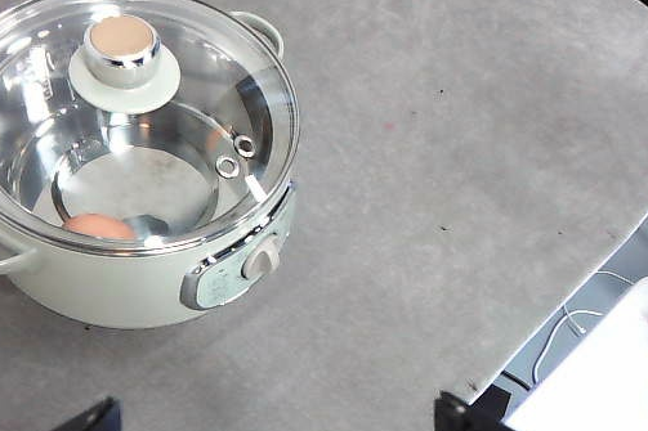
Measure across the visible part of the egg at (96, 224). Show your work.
Real size ≈ 4.4 cm
Edge pixels: (66, 220), (130, 230)
Apparent size = √((130 − 66)² + (230 − 220)²) = 65 px
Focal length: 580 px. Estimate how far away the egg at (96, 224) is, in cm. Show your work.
Depth = focal length × real size ÷ apparent size = 580 × 4.4 ÷ 65 = 39.3 cm
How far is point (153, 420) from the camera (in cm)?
45.3
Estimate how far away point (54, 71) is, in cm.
45.7
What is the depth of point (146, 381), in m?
0.47
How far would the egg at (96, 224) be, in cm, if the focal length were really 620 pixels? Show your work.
Depth = focal length × real size ÷ apparent size = 620 × 4.4 ÷ 65 = 42.0 cm
